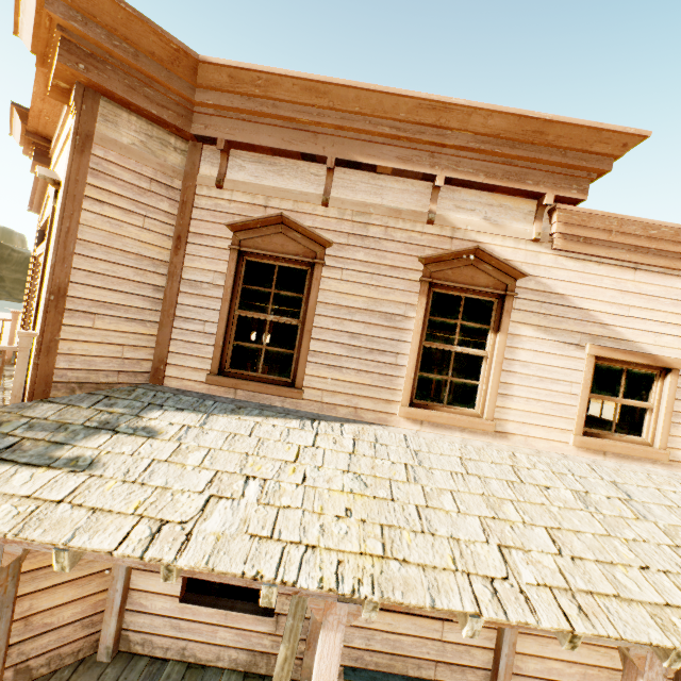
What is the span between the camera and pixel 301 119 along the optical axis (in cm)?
416

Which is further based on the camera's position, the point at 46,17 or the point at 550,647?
the point at 550,647

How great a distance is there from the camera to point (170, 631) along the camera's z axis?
450 centimetres

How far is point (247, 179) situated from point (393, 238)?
6.83ft

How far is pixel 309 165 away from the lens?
14.8 feet

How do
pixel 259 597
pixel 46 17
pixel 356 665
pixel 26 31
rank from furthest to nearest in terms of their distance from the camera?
pixel 259 597 > pixel 356 665 > pixel 26 31 > pixel 46 17

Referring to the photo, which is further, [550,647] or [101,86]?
[550,647]

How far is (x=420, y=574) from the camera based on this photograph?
244 centimetres

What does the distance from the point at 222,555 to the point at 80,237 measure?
368 cm

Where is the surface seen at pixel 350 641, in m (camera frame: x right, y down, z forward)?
(0.13, 3.98, 4.50)

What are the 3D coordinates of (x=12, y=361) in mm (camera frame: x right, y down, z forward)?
(-6613, 418, 6859)

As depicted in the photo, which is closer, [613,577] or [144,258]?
[613,577]

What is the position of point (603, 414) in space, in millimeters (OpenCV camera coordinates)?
(44473, 12488, 57500)

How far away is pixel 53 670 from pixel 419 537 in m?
4.95

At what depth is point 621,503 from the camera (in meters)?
3.64

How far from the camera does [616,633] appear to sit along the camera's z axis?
2.25 meters

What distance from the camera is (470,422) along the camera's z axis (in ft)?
14.6

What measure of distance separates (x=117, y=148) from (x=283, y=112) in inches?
77.8

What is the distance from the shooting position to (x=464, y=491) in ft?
11.3

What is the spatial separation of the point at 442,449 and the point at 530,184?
11.5 feet

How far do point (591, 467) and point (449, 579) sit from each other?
9.80 feet

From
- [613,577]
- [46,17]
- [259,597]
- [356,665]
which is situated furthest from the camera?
[259,597]

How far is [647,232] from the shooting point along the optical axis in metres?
4.35
